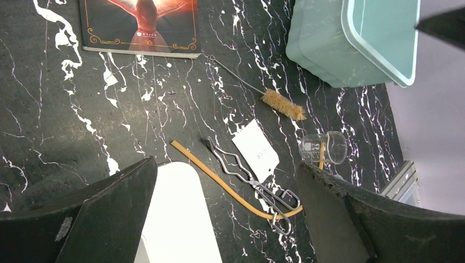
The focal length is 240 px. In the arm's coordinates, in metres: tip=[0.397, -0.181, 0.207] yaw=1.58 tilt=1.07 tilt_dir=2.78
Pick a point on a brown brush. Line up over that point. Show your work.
Brown brush: pixel (273, 98)
Going straight down, the gripper lands at: (146, 156)
Offset right in the picture ≈ 0.206 m
Offset up in the picture ≈ 0.099 m
Picture right, in the arm's axes = (cos(yaw), sin(yaw)) = (cos(1.58), sin(1.58)) = (-0.009, 1.000)
Picture up, in the arm's axes = (-sin(yaw), cos(yaw)) = (-1.000, -0.009)
Move = offset right · picture right + offset up · picture up = 0.206 · (-0.009, 1.000) + 0.099 · (-1.000, -0.009) = (-0.101, 0.205) m
Target = tip + move = (0.397, -0.181) + (-0.101, 0.205) = (0.296, 0.024) m
Distance to move = √((-0.101)² + 0.205²) = 0.229 m
Lined up before the move (within 0.02 m)? 0.229 ≥ 0.02, so no
